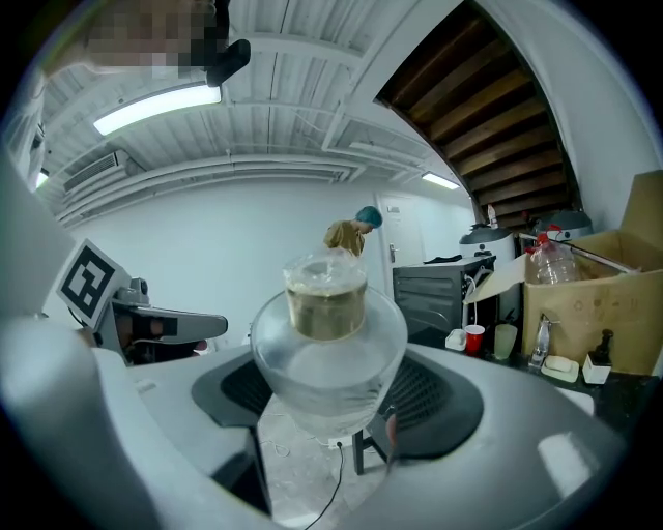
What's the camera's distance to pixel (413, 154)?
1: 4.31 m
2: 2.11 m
2
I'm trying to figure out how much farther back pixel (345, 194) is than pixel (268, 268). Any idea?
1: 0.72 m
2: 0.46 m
2
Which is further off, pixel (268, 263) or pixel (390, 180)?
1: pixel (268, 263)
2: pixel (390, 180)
2
